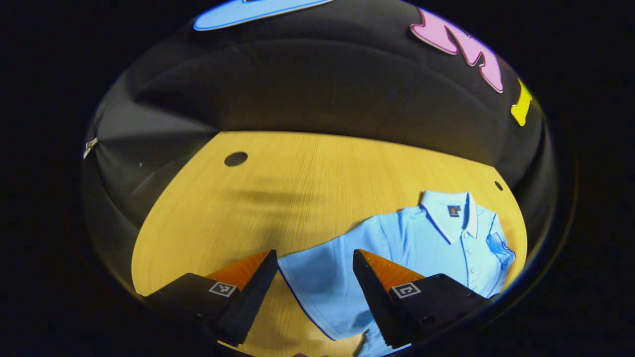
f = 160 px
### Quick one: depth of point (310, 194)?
24 cm

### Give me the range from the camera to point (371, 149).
34 cm

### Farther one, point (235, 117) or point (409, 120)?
point (235, 117)

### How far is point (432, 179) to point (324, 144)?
27 cm

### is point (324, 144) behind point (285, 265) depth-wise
yes

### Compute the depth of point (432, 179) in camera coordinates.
28 cm

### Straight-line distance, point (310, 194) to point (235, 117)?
29 cm

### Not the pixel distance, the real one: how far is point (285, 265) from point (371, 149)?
31 cm

